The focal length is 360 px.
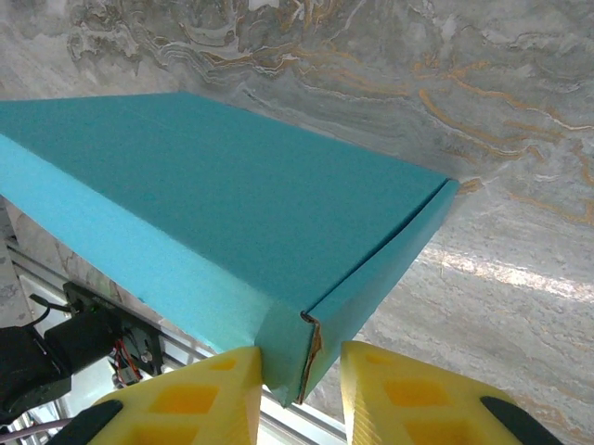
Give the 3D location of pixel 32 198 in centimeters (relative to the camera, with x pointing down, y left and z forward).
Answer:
(-0.9, 10.4, 14.1)

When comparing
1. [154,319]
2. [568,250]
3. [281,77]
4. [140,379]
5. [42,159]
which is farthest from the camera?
[140,379]

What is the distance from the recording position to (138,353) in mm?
426

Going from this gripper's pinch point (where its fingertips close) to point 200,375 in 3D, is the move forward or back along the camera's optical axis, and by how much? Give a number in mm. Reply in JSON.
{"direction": "back", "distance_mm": 20}

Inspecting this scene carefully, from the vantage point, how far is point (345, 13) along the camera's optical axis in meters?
0.178

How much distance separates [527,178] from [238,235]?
13.2 cm

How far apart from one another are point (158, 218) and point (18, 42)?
412 mm

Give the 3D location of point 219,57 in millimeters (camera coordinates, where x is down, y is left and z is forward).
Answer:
(-106, 50, 230)

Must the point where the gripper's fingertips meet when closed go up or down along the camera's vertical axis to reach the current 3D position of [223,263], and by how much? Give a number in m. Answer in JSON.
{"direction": "up", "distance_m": 0.026}

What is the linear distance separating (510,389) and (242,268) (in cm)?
18.3

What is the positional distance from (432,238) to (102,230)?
15.3 cm

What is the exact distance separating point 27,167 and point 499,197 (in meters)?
0.194

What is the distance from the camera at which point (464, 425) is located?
5.8cm

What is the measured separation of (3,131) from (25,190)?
2.3 centimetres

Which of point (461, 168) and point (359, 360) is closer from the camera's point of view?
point (359, 360)

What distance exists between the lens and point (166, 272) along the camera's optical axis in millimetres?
101

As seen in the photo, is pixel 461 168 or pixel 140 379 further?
pixel 140 379

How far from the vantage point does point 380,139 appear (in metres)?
0.189

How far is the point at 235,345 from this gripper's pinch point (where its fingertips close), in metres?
0.018

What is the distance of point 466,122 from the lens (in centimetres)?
16.3

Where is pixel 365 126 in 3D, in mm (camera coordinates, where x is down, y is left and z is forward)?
(-51, -35, 191)

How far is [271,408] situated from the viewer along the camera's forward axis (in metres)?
0.327

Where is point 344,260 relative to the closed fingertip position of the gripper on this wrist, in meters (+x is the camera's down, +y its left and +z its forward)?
(-0.026, -0.011, 0.002)

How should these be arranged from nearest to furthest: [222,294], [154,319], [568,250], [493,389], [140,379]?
[493,389], [222,294], [568,250], [154,319], [140,379]

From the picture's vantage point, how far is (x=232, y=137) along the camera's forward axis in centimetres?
17.2

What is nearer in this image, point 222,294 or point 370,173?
point 222,294

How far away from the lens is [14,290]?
2.106 ft
